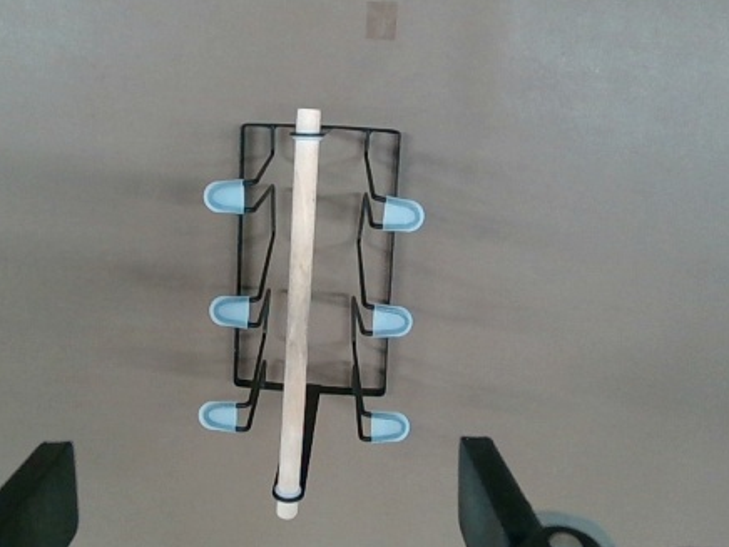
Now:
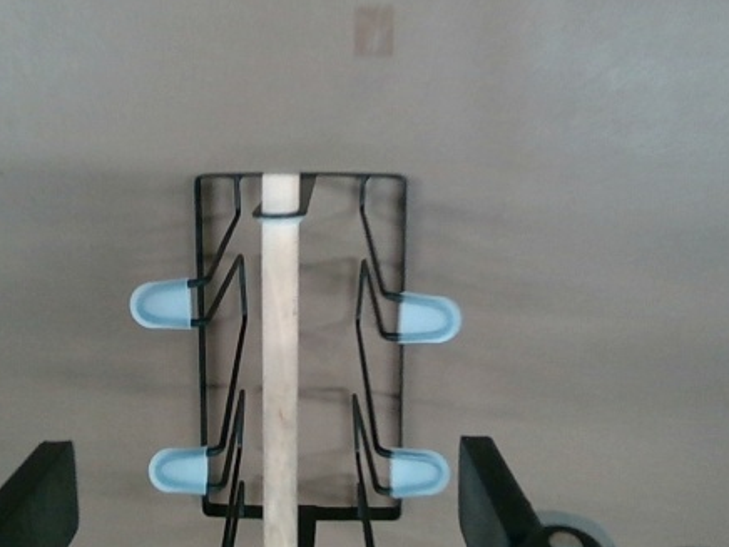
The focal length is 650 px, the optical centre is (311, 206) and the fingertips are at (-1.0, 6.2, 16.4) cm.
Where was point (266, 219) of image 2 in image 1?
[298, 137]
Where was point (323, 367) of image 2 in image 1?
[331, 276]
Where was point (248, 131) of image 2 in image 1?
[282, 93]
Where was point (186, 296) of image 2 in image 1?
[241, 191]
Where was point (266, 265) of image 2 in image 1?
[296, 169]
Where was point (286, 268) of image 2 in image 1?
[310, 171]
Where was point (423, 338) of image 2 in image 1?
[399, 228]
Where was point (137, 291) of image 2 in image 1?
[210, 185]
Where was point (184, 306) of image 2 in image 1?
[240, 198]
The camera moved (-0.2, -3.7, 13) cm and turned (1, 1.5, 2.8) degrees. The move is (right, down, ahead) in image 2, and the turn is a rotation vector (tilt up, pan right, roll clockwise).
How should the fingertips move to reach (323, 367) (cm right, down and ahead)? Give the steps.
Same point in image 1: (331, 276)
Lens distortion: small
Corrected for the turn = (331, 276) rotated by (-1, -1.5, -2.8) degrees = (318, 287)
Parallax in y = 287 − 367 = -80 px
Pixels from centre = 287 − 206 = 81 px
Depth = (focal length × move down − pixels from centre × move ahead) ÷ parallax = (650 × (-3.7) − 81 × 13) ÷ (-80) = (-2405 − 1053) ÷ (-80) = -3458 ÷ (-80) = 43.2 cm
Right of the camera = (x − centre x) × depth ÷ focal length = (323 − 311) × 43.2 ÷ 650 = 0.8 cm
Down from the camera = (y − centre y) × depth ÷ focal length = (367 − 206) × 43.2 ÷ 650 = 10.7 cm
From the fingertips = (right, down, depth) − fingertips = (0.8, 10.7, 43.2) − (-1.0, 6.2, 16.4) = (1.8, 4.5, 26.8) cm
If I closed now, would that point be between the fingertips? no
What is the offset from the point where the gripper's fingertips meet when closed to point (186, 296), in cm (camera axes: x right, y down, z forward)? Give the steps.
Same point in image 1: (241, 191)
Lens distortion: small
Corrected for the turn = (241, 191) rotated by (-1, -1.5, -2.8) degrees = (223, 206)
Parallax in y = 206 − 296 = -90 px
Pixels from centre = 206 − 206 = 0 px
Depth = (focal length × move down − pixels from centre × move ahead) ÷ parallax = (650 × (-3.7) − 0 × 13) ÷ (-90) = (-2405 − 0) ÷ (-90) = -2405 ÷ (-90) = 26.7 cm
Right of the camera = (x − centre x) × depth ÷ focal length = (186 − 311) × 26.7 ÷ 650 = -5.1 cm
Down from the camera = (y − centre y) × depth ÷ focal length = (296 − 206) × 26.7 ÷ 650 = 3.7 cm
From the fingertips = (right, down, depth) − fingertips = (-5.1, 3.7, 26.7) − (-1.0, 6.2, 16.4) = (-4.1, -2.5, 10.3) cm
If I closed now, would that point be between the fingertips? no
